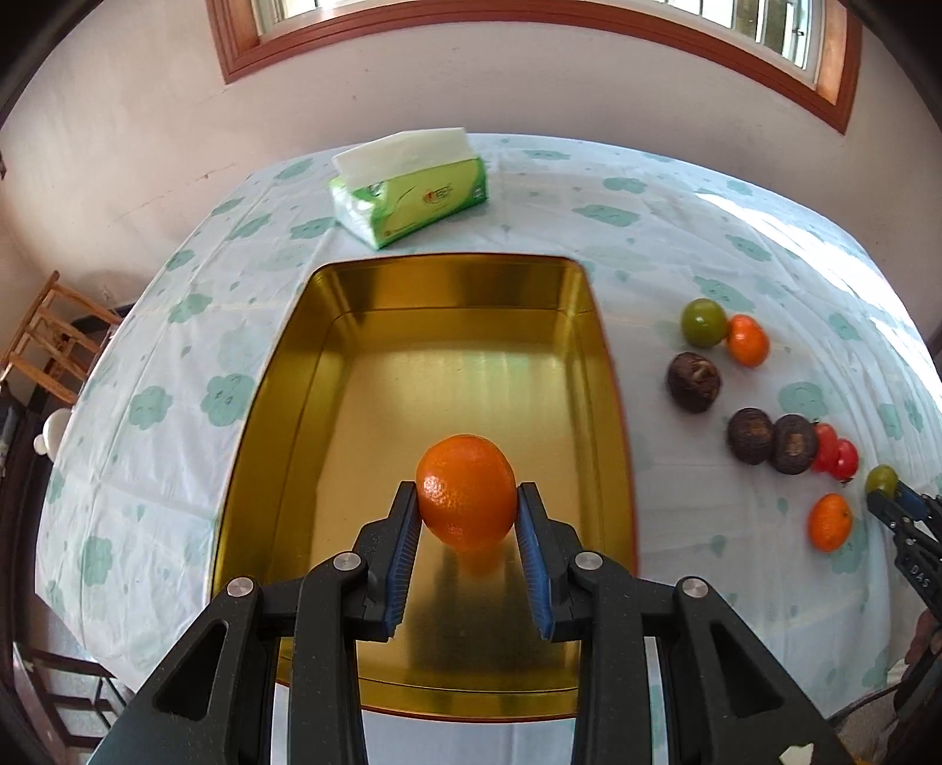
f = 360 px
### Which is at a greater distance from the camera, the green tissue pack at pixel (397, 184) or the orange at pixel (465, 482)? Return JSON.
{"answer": "green tissue pack"}

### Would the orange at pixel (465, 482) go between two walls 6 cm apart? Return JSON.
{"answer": true}

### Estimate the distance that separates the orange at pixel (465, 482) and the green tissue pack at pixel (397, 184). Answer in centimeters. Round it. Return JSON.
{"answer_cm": 27}

